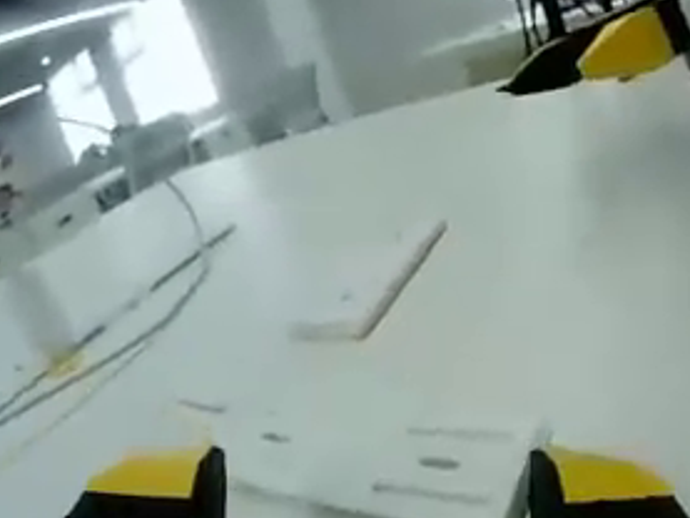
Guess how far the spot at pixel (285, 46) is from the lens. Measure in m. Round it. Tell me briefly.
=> Looks like 4.24 metres.
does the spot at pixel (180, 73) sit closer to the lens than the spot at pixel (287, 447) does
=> no
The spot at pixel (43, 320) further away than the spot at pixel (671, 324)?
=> yes
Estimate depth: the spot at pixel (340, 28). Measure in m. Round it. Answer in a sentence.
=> It's roughly 4.87 metres from the lens.
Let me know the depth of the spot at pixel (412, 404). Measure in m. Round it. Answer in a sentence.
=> It's 0.17 metres away.
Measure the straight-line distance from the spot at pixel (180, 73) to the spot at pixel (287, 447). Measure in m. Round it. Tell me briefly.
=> Around 5.34 metres.
